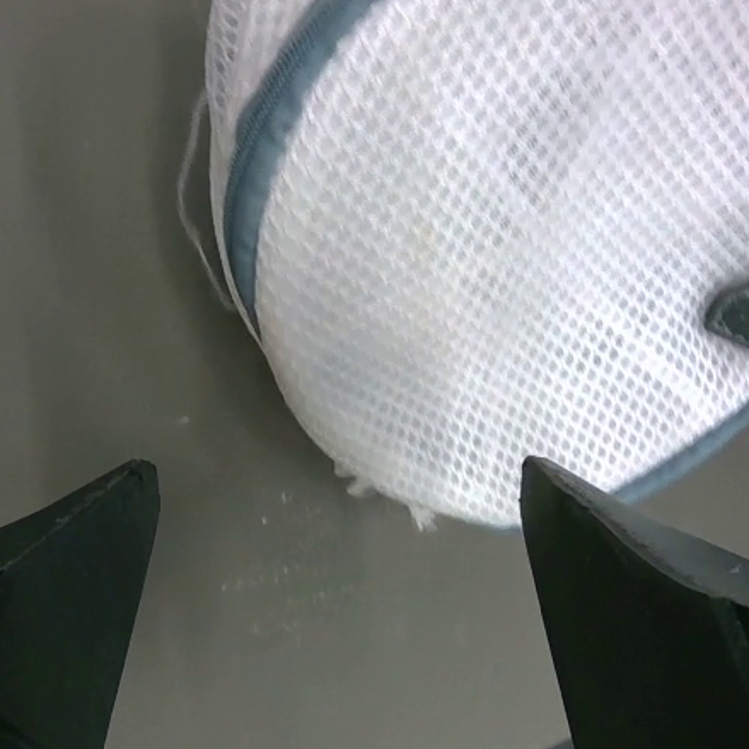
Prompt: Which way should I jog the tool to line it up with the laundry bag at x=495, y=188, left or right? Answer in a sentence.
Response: From the hand's current position, the laundry bag at x=495, y=188 is to the right.

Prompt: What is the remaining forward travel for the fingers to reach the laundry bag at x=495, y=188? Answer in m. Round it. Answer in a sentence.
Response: The remaining forward travel before the fingers are even with the laundry bag at x=495, y=188 is 0.05 m.

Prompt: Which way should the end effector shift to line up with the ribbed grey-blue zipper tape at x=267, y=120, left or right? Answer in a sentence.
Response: The lateral correction needed for the ribbed grey-blue zipper tape at x=267, y=120 is to the left.

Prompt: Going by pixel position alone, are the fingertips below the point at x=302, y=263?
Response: Yes.

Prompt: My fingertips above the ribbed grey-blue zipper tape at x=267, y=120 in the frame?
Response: No.

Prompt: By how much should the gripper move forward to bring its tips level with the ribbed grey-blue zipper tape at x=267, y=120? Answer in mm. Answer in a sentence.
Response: The forward offset of the ribbed grey-blue zipper tape at x=267, y=120 from the gripper's fingertips along the approach axis is 44 mm.

